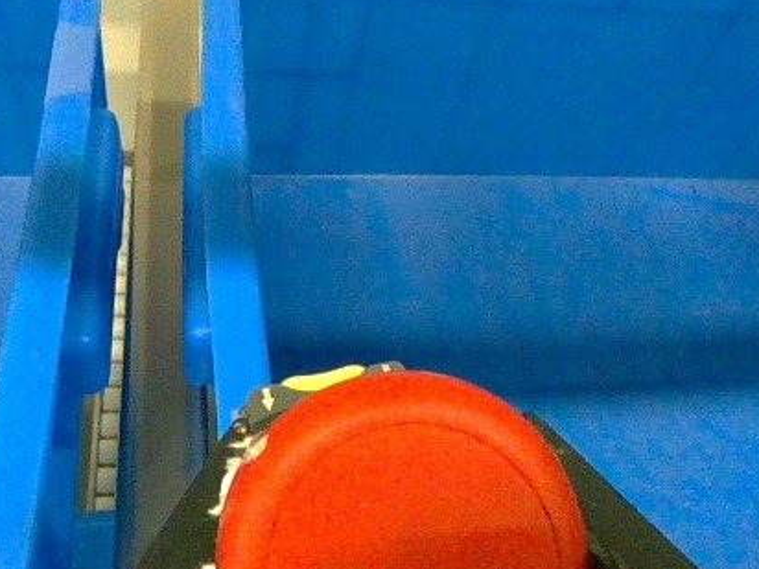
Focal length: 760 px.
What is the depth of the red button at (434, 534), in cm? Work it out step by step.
True span ≈ 3.4 cm
Opposite edges: (218, 534), (586, 534)
Span in the image = 586 − 218 = 368 px
Distance from the camera = focal length × true span / span in the image = 760 × 3.4 / 368 = 7.0 cm
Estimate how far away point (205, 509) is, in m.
0.072
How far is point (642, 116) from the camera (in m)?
0.449
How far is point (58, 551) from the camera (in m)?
0.188
